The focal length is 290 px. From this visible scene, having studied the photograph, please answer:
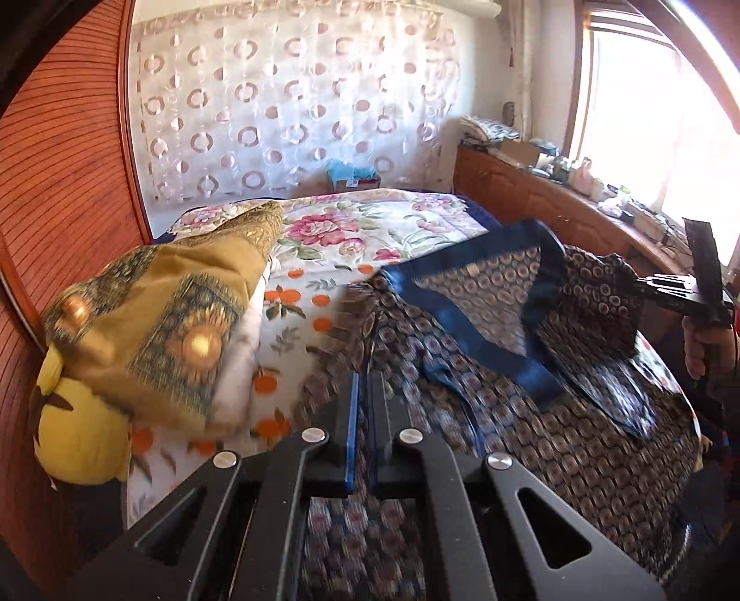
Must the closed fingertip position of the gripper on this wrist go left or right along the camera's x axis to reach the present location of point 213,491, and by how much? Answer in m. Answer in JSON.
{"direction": "left", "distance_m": 0.035}

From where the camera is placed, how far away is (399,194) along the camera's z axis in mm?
1280

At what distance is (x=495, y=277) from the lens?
12.14 inches

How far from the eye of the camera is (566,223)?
1.17 m

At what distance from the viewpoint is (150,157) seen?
128.2 cm

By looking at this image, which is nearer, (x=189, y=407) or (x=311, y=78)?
(x=189, y=407)

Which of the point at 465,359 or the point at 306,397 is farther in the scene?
the point at 465,359

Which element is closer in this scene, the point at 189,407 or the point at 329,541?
the point at 329,541

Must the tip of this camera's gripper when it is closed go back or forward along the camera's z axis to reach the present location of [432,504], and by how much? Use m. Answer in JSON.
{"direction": "back", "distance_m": 0.081}

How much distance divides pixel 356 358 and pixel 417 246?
747mm

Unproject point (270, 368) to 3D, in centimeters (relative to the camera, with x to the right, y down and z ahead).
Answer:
(-7.8, 4.8, 23.1)

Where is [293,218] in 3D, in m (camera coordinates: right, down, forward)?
(-0.262, -0.355, 1.030)

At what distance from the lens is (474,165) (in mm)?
1719

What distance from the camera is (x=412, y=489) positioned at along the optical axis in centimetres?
6.2

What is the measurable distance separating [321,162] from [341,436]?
1950 mm

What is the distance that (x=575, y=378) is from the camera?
0.22 meters

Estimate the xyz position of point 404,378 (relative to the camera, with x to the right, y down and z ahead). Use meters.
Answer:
(0.033, 0.053, 0.222)

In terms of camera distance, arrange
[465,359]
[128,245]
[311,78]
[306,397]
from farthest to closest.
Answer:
[311,78]
[128,245]
[465,359]
[306,397]

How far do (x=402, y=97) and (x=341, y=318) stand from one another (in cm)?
190.0

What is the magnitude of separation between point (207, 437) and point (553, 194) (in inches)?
66.99

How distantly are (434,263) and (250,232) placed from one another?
20.8 cm

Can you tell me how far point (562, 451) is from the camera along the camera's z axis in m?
0.17

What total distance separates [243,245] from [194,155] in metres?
1.79

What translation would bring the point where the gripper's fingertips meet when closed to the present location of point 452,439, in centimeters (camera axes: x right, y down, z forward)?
(6.3, 5.5, 4.9)

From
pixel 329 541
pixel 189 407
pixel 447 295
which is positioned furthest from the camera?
pixel 447 295

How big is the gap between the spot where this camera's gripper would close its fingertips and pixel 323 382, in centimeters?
10.2

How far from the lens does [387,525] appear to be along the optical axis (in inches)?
5.38
